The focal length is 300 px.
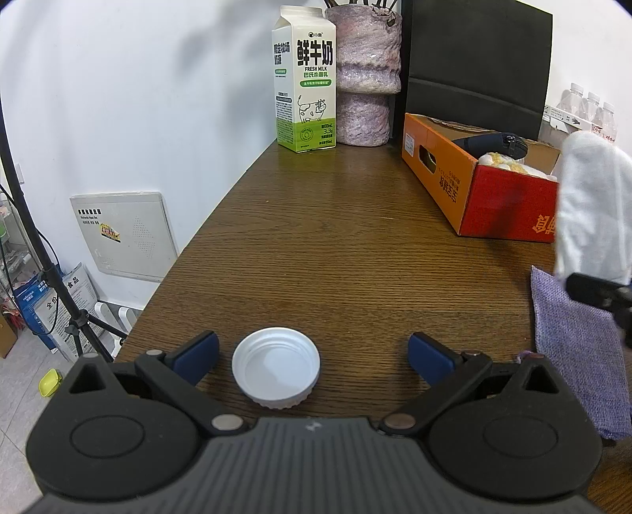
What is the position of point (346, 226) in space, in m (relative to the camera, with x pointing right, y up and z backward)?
(0.028, 0.033, -0.260)

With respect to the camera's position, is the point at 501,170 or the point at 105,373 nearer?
the point at 105,373

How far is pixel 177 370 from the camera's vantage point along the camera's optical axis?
0.100 meters

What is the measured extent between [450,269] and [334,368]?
126 millimetres

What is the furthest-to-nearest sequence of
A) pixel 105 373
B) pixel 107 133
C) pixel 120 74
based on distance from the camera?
pixel 107 133 > pixel 120 74 > pixel 105 373

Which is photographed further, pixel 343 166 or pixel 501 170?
pixel 343 166

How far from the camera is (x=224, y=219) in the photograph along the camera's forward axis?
272 mm

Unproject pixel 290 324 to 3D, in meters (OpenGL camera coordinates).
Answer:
(-0.015, -0.036, -0.174)

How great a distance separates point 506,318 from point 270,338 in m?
0.159

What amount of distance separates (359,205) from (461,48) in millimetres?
342

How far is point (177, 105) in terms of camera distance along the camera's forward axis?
552 mm

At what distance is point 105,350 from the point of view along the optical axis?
56.9 centimetres

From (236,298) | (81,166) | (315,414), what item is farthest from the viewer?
(81,166)

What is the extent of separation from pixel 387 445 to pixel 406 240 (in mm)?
211

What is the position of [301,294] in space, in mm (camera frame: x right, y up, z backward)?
(-9, -20, -194)

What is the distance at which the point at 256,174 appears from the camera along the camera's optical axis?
0.359 m

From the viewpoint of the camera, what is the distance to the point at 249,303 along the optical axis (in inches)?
7.37

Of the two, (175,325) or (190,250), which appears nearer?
(175,325)

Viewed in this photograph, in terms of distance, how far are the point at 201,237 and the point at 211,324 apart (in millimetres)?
104

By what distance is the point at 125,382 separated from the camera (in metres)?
0.080

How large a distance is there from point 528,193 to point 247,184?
0.996ft

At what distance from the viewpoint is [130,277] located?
92.0 centimetres

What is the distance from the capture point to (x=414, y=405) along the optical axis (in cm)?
6.6
